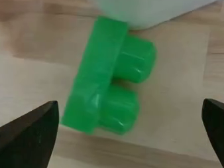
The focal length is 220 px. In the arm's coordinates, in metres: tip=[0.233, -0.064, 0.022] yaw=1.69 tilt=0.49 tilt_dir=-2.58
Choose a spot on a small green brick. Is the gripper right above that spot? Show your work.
Small green brick: pixel (106, 78)
Where the gripper would land: (141, 109)
Error right in the image ≈ -0.017 m
Error up in the image ≈ 0.018 m
Image right, in the arm's axes = (cos(yaw), sin(yaw)) = (cos(1.69), sin(1.69)) = (-0.119, 0.993)
Image up, in the arm's axes = (-sin(yaw), cos(yaw)) = (-0.993, -0.119)
Move = error right * image right + error up * image up = -0.017 * (-0.119, 0.993) + 0.018 * (-0.993, -0.119) = (-0.016, -0.019) m
Goal = tip + move = (0.233, -0.064) + (-0.016, -0.019) = (0.217, -0.083) m
Length of the move = sqrt((-0.016)^2 + (-0.019)^2) = 0.025 m
Lined up (within 0.02 m)? 0.025 >= 0.02, so no
